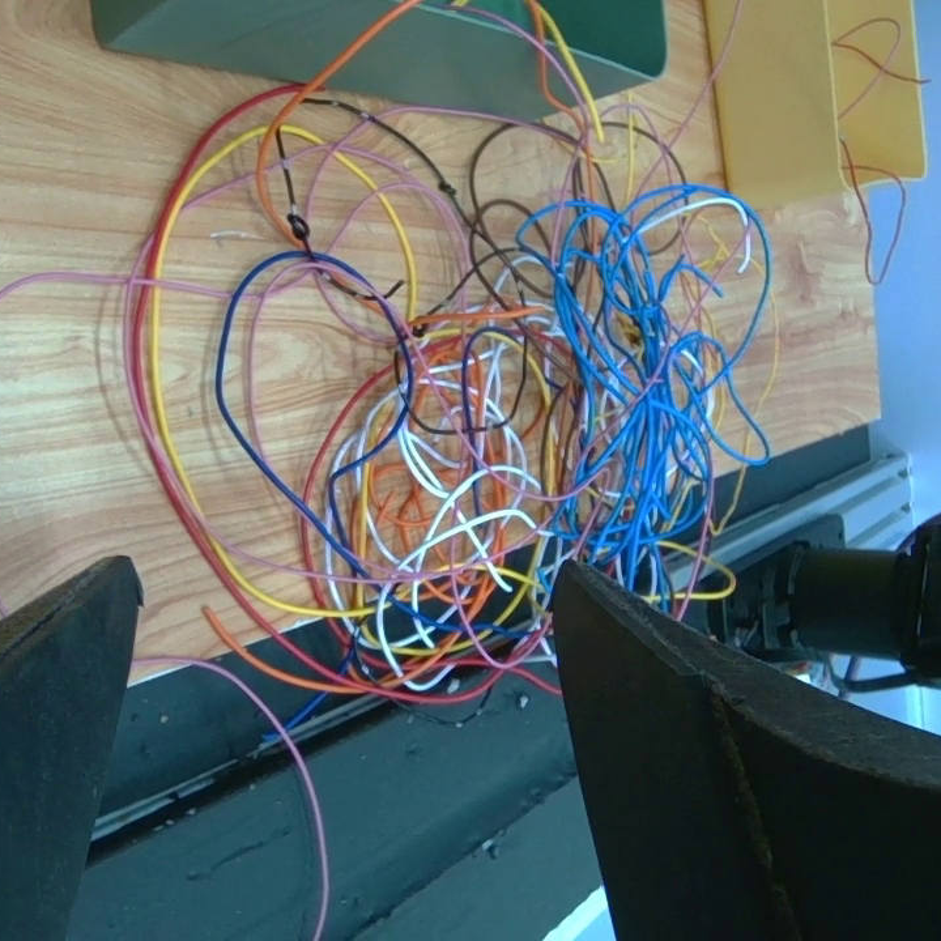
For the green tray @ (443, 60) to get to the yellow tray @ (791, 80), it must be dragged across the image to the right.
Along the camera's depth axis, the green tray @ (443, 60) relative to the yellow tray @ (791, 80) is closer.
